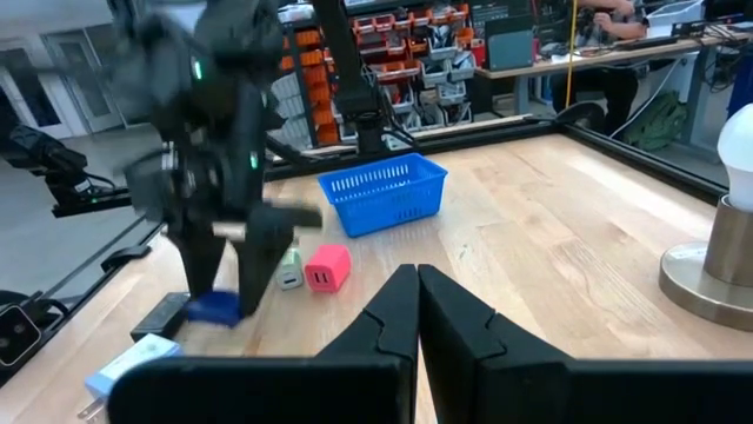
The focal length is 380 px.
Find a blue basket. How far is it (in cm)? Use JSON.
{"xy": [382, 193], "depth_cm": 46.3}
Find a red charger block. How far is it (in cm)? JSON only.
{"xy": [327, 266], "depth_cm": 37.4}
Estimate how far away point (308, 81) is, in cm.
244.8
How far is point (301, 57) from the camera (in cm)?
239.0
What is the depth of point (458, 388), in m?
0.067
